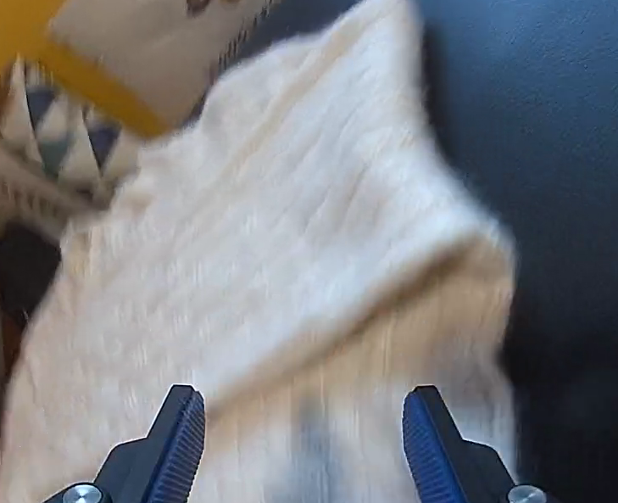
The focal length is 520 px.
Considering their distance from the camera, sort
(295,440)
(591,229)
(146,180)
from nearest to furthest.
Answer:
(591,229) → (295,440) → (146,180)

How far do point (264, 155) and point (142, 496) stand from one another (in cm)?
18.2

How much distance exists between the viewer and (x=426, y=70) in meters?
0.203

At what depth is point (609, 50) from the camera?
5.58 inches

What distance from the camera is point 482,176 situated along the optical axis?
6.58 inches

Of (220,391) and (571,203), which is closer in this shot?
(571,203)

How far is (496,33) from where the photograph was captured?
0.593 ft

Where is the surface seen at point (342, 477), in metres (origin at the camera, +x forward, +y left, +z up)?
(0.157, -0.011, -0.073)

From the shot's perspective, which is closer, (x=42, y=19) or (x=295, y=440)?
(x=295, y=440)

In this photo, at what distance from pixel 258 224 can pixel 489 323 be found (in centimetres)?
11.4

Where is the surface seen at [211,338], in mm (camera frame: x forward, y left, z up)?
(224, 43, -38)

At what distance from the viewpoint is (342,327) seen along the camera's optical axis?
0.172 meters

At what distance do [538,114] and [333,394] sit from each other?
0.383ft

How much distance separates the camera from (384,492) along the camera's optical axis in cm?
14.3

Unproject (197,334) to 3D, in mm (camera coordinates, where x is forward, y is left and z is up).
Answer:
(232, 51, -38)

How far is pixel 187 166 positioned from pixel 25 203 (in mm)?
684

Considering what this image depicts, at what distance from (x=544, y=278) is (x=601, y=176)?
3.5cm

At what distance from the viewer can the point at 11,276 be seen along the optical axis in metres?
0.794

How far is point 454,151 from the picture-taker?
18.0cm

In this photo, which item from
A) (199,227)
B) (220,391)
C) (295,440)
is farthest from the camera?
(199,227)

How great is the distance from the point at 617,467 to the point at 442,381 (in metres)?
0.056

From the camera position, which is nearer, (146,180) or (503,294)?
(503,294)

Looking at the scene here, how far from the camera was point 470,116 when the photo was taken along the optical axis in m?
0.179
